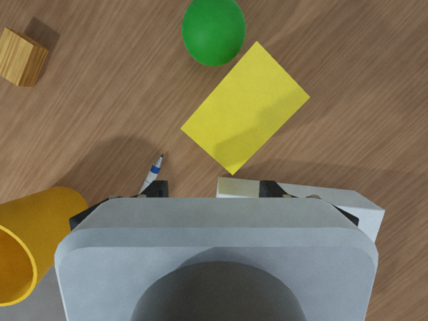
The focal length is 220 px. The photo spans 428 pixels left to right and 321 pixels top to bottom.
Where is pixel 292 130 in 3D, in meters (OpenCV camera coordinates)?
(0.088, -0.034, 0.243)

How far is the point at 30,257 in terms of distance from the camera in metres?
0.178

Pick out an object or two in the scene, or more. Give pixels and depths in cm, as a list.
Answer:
- cup (37,236): 18.8 cm
- ball (213,30): 17.0 cm
- block (244,109): 16.5 cm

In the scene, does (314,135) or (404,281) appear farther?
(404,281)

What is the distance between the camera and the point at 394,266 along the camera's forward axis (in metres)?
0.286

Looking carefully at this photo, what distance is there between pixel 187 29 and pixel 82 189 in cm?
21.8

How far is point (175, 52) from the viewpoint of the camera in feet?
0.740

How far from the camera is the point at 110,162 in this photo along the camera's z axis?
0.258 meters

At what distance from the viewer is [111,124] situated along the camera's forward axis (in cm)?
24.6

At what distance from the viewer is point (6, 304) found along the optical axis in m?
0.191

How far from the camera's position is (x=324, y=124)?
0.791 feet

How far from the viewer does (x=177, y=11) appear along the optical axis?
0.216m

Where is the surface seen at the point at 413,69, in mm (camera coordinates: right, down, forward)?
(206, -94, 225)

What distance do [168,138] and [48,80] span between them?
0.142 m

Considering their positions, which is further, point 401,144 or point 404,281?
point 404,281

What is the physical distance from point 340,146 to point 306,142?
0.038 m

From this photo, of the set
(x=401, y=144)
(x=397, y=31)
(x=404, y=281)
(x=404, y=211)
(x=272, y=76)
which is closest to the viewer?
(x=272, y=76)

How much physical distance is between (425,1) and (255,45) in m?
0.196
